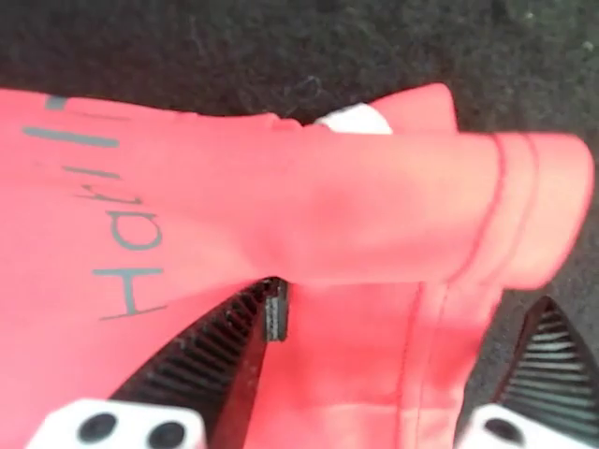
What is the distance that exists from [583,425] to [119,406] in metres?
0.09

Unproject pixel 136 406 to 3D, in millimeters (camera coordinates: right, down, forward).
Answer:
(-32, 33, 77)

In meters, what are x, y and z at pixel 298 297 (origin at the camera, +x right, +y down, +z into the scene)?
(-0.005, 0.023, 0.134)

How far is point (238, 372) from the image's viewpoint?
9.5 centimetres

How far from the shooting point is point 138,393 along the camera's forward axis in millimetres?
83

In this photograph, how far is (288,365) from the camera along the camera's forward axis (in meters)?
0.14

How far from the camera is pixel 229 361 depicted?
0.10m

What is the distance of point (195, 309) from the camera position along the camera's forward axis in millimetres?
133

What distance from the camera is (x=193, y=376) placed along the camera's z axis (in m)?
0.09

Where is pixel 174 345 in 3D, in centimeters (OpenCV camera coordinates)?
(-3.2, 2.7, 9.6)

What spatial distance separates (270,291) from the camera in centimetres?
12.3

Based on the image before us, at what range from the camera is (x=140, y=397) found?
8.2 centimetres

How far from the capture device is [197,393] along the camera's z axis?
0.282 feet
